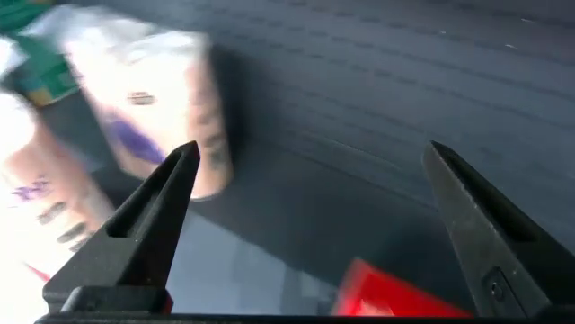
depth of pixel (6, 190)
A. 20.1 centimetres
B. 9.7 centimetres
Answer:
A. 20.1 centimetres
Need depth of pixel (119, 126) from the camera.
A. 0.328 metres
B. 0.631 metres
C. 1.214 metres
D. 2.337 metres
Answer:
A. 0.328 metres
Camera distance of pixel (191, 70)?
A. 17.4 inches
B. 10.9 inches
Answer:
B. 10.9 inches
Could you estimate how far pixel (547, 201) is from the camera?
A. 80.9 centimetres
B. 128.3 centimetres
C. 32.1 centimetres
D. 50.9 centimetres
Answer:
C. 32.1 centimetres
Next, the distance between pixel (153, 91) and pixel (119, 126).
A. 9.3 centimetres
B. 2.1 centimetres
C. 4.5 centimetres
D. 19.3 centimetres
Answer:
A. 9.3 centimetres
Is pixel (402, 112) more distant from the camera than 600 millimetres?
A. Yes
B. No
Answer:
B. No
